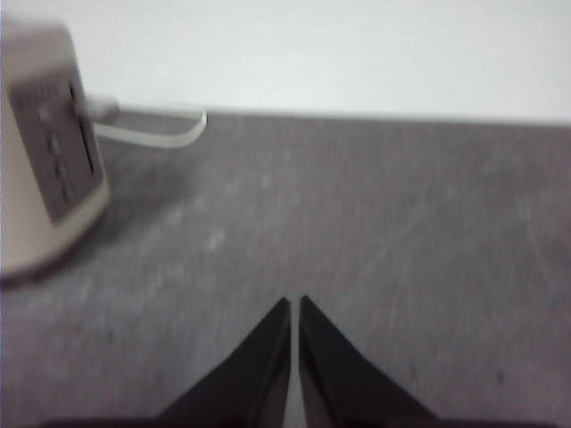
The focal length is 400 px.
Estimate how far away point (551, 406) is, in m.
0.233
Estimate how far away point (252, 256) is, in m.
0.351
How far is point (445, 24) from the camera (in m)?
0.618
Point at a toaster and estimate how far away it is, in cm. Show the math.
Pixel: (54, 180)
Edges: (54, 22), (54, 259)
Size in the image = 259 - 22 = 237 px
True size ≈ 17.9 cm
Distance = focal length * true size / size in the image = 400 * 17.9 / 237 = 30.2 cm
